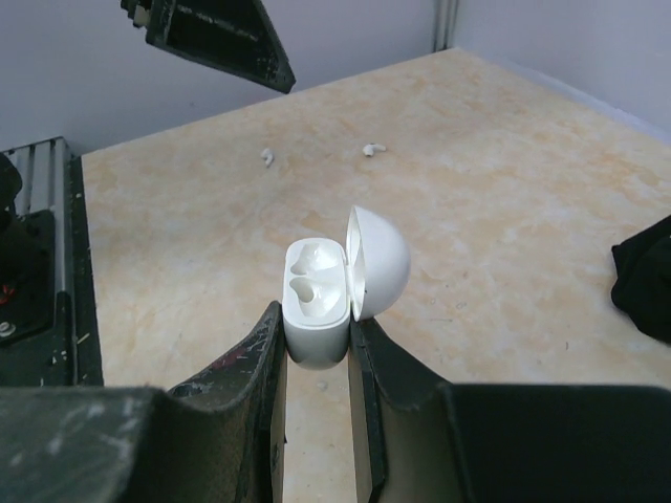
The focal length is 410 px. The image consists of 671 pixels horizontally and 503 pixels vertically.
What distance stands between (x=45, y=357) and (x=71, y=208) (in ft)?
0.842

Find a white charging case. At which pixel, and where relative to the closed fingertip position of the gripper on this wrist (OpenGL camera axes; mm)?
(317, 294), offset (-2, 8, 21)

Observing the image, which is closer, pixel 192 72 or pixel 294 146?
pixel 294 146

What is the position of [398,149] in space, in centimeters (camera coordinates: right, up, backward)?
(8.7, 14.5, -56.2)

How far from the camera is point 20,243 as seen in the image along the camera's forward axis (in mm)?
417

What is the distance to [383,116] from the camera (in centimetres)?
62.7

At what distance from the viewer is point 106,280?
43.0 centimetres

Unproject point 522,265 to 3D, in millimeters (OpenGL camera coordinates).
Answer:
(185, -11, -403)

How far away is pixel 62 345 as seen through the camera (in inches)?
14.74

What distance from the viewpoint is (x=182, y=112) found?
71.0cm

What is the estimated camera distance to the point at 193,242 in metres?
0.462

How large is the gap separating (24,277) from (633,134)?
2.487ft

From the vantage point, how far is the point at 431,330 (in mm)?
360

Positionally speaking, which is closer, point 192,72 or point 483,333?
point 483,333

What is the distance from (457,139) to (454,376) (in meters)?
0.359

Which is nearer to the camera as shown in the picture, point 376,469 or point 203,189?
point 376,469

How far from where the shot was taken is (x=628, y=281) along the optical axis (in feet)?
1.134

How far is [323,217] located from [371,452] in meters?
0.409
